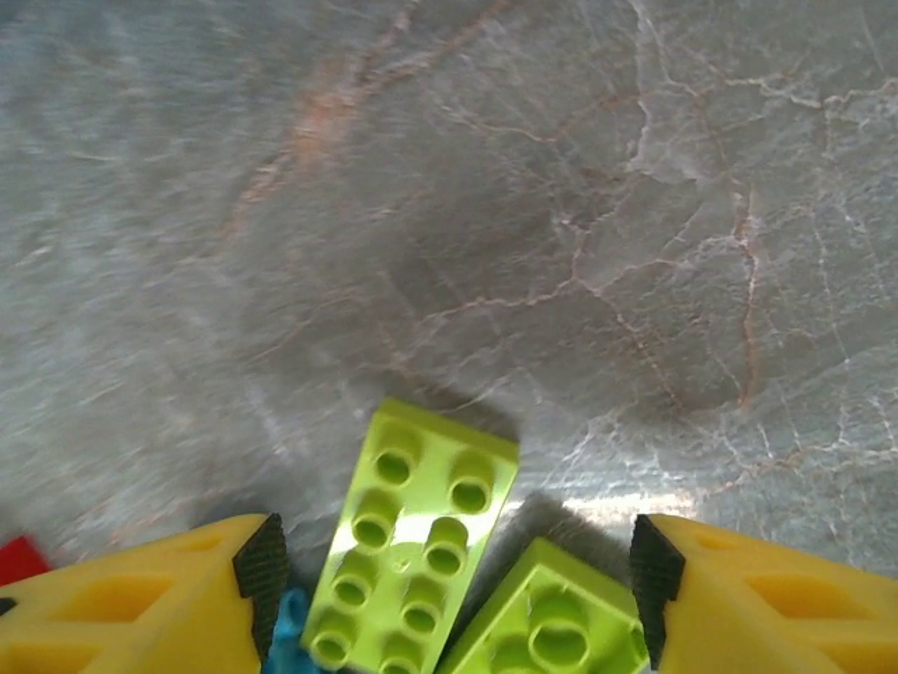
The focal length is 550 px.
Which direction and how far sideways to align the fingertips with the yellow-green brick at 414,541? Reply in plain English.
Around 0.9 cm to the left.

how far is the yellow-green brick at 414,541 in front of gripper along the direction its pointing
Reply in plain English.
1.7 cm in the pointing direction.

